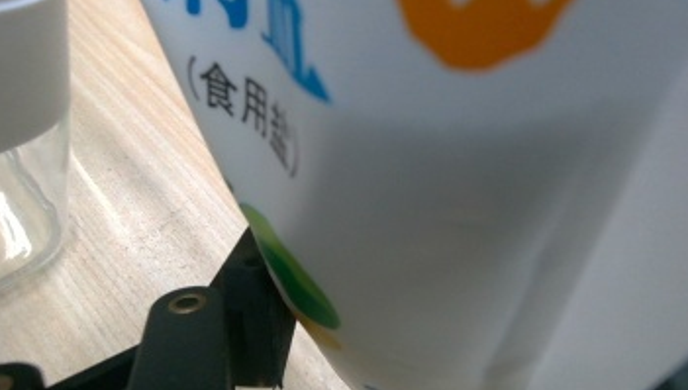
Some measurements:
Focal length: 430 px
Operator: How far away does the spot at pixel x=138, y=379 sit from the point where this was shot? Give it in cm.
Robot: 5.6 centimetres.
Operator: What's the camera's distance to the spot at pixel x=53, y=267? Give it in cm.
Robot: 15.0 centimetres.
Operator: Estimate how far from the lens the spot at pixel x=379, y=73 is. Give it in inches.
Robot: 1.7 inches.
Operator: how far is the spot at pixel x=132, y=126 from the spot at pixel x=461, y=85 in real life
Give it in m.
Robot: 0.193 metres.
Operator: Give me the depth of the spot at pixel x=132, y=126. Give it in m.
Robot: 0.199 metres.
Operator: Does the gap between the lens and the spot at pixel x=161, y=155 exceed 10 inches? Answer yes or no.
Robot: No.
